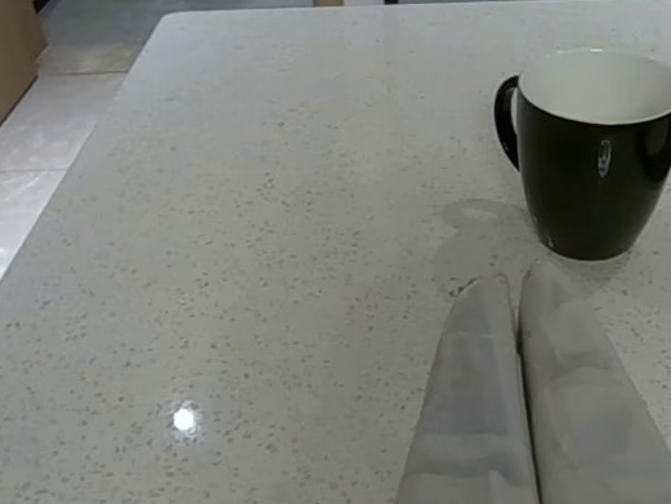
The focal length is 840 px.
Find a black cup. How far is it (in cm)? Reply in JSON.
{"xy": [587, 142], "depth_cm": 42.2}
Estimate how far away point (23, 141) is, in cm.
233.7
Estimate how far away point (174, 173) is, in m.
0.569
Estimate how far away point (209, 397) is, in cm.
41.4
